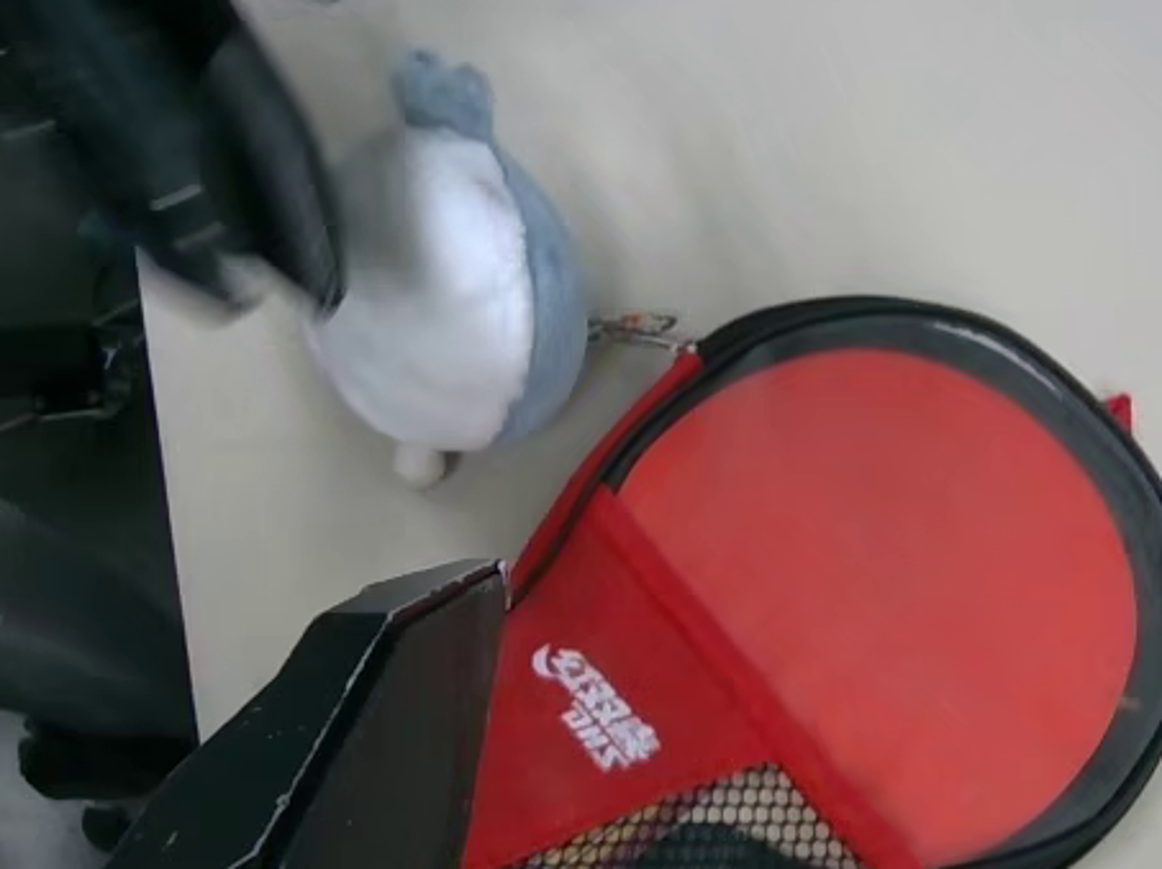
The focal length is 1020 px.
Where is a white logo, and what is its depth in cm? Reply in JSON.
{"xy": [601, 698], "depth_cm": 25.0}
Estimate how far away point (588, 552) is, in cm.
26.8
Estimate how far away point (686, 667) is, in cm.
26.0
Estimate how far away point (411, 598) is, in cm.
8.4
